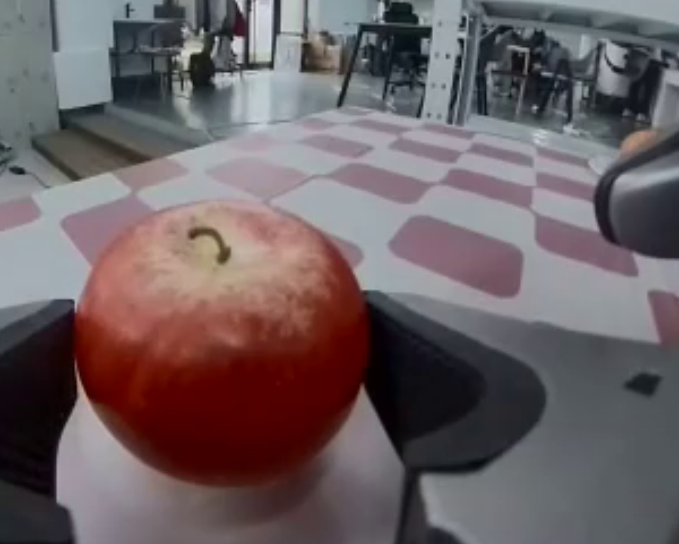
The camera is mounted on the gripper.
Work out how far the apple at pixel (220,343) is from pixel (444,171). Answer in a sentence.
Answer: The real-world distance between the apple at pixel (220,343) and pixel (444,171) is approximately 33.8cm.
The apple at pixel (220,343) closer than 7cm to the lens?
Answer: no
how far away is pixel (523,100) from the camera in this shot
Answer in a sentence.
Answer: The camera is separated from pixel (523,100) by 379.2cm.
Of pixel (383,116) and pixel (444,171), which one is farther from the camera? Answer in a sentence.
Answer: Comparing pixel (444,171) with pixel (383,116), the object at greater depth is pixel (383,116).
From where this photo was taken, how far away is pixel (376,440)? Answer in a sentence.
Answer: The camera is separated from pixel (376,440) by 12.3cm.
Give me the range from the camera to pixel (220,279). Answer in a sentence.
Answer: From the lens, pixel (220,279) is about 8.9cm away.
Depth ordering question: pixel (306,298) in front of pixel (53,23) relative to the camera?
Answer: yes
